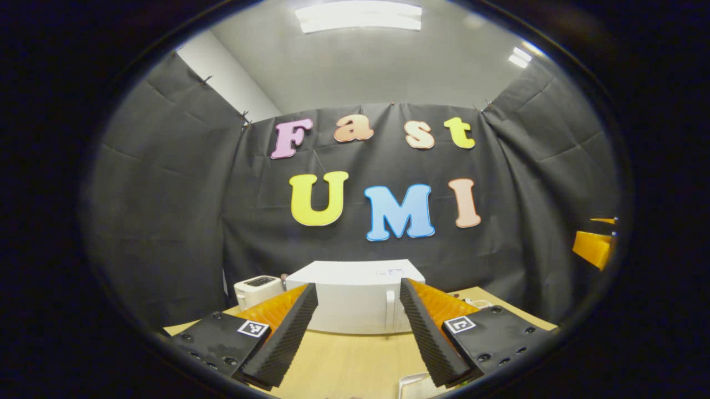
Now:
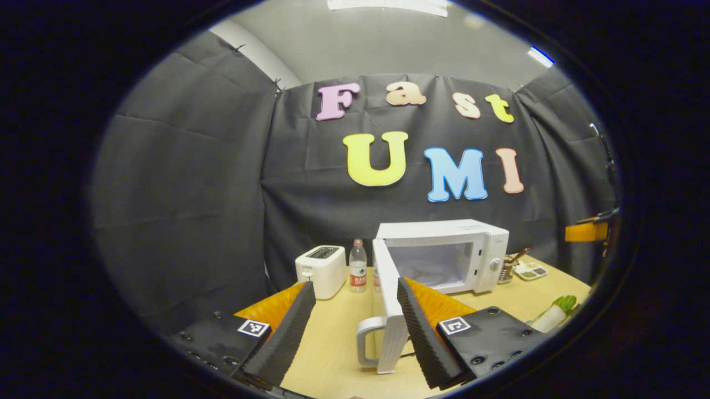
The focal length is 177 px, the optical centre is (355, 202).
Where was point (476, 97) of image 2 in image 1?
[433, 123]
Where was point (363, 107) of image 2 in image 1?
[313, 145]
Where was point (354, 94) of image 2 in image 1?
[306, 131]
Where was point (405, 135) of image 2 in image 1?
[345, 175]
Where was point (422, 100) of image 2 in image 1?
[369, 134]
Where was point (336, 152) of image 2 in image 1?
[283, 191]
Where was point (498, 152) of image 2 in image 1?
[451, 184]
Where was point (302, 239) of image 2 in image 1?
[253, 267]
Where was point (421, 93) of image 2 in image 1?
[369, 127]
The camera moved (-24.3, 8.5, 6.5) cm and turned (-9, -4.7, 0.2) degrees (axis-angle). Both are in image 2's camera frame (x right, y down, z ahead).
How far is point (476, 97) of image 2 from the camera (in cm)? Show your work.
In image 1: (433, 123)
Lens distortion: too large to triangulate
Estimated depth: about 82.7 cm
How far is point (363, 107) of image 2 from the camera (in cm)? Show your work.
In image 1: (313, 145)
Lens distortion: too large to triangulate
Estimated depth: about 96.8 cm
